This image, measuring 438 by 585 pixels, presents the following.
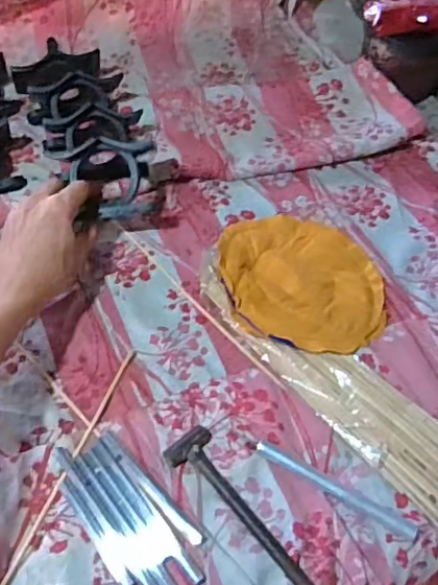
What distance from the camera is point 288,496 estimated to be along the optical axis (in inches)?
18.57

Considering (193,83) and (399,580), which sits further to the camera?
(193,83)

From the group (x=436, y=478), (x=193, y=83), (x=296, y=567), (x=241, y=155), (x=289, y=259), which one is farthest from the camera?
(x=193, y=83)

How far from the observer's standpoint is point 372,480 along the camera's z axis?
48.9cm

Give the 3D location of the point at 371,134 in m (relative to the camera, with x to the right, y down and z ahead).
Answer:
(0.184, -0.194, 0.714)

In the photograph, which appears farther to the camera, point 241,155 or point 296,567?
point 241,155

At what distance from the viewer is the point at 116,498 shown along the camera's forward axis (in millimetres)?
457

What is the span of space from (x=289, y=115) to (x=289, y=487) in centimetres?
46.9

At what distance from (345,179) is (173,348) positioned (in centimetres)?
30.6

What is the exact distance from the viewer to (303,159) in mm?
694

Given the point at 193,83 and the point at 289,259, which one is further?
the point at 193,83

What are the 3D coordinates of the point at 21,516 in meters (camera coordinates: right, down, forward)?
(-0.147, 0.163, 0.443)

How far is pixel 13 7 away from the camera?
0.724 m

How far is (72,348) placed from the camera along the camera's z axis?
0.536 metres

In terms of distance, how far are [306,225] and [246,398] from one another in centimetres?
22.5

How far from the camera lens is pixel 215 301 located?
568 millimetres

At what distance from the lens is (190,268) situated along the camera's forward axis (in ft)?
1.966

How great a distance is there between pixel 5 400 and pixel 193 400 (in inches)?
6.27

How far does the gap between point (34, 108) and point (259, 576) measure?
1.880 ft

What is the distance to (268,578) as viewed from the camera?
43.9 centimetres

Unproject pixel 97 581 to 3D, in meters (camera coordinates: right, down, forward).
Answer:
(-0.086, 0.200, 0.427)

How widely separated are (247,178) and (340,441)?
0.317 meters

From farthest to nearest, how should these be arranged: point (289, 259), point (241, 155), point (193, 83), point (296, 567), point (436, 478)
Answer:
1. point (193, 83)
2. point (241, 155)
3. point (289, 259)
4. point (436, 478)
5. point (296, 567)
